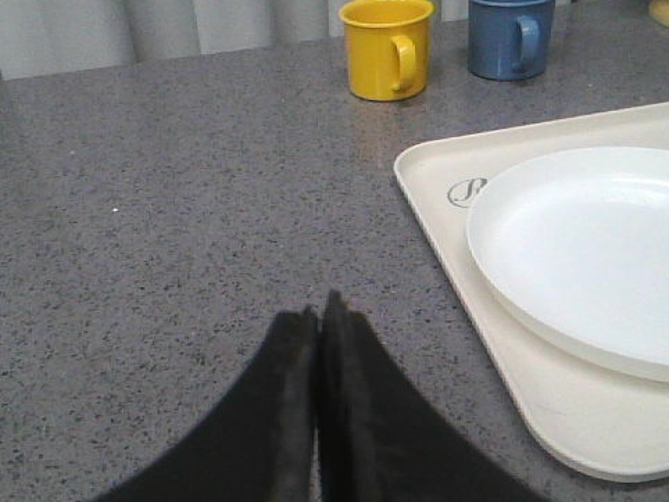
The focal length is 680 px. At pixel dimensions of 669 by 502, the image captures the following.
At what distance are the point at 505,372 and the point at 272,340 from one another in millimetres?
214

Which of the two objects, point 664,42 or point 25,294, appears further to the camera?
point 664,42

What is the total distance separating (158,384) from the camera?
32.2 centimetres

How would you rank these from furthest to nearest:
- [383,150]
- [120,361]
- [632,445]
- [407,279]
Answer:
[383,150]
[407,279]
[120,361]
[632,445]

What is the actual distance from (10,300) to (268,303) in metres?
0.147

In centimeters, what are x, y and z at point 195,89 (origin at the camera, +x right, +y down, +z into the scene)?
(-12.8, -14.8, 61.6)

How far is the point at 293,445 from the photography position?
76mm

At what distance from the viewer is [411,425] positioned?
0.081 m

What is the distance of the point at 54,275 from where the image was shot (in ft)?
1.306

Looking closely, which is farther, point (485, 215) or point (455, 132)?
point (455, 132)

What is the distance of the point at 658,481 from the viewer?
0.267 meters

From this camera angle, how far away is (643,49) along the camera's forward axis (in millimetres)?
616

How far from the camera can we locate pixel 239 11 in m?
0.669

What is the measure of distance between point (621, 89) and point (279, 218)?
12.26 inches

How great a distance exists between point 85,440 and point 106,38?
47.4 centimetres

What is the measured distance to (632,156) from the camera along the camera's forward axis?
42.5 centimetres

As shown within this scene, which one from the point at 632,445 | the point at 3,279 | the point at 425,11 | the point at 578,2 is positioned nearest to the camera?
the point at 632,445

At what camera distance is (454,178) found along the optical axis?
17.75 inches

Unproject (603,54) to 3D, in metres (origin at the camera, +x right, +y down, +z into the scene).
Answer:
(0.242, -0.177, 0.611)

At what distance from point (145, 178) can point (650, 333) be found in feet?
1.106

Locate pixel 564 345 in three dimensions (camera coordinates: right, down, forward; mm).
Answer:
(104, 43, 315)

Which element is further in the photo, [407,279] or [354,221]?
[354,221]

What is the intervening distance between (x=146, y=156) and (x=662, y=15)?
51.1cm
